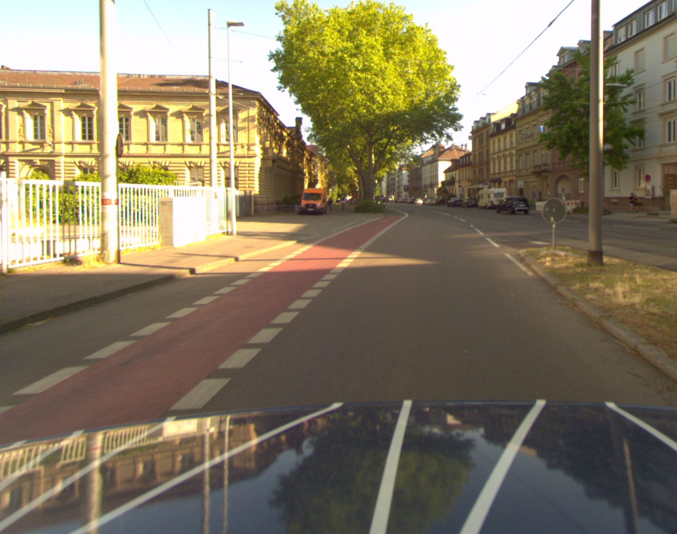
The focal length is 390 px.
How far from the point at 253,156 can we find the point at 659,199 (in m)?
33.6

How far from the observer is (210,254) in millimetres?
12905

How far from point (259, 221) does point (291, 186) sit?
91.7 ft

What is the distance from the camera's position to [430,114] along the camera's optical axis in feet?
143

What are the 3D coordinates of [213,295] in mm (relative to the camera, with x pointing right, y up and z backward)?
(-2237, -463, -8105)

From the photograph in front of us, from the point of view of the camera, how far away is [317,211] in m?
35.2

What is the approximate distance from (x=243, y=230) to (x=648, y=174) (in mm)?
31732

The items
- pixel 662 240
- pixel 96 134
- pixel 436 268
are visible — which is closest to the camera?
pixel 436 268

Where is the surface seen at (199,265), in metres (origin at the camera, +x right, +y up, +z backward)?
(-3.40, 0.12, -10.92)

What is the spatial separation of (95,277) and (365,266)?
5.71m

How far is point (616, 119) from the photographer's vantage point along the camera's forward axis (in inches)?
984

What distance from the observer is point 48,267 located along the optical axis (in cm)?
1007

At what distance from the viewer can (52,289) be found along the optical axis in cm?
853

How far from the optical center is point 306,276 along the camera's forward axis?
917 cm

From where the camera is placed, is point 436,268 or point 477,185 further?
point 477,185

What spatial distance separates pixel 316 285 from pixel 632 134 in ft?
99.9

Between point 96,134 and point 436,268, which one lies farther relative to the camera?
point 96,134

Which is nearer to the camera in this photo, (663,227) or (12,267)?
(12,267)

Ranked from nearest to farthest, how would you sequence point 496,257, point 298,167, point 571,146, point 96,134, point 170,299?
point 170,299, point 496,257, point 571,146, point 96,134, point 298,167

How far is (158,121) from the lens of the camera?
3611cm

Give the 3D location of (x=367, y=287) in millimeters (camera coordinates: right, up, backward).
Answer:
(602, -375, -7601)

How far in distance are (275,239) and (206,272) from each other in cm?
662

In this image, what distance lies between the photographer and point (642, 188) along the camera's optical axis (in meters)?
29.4
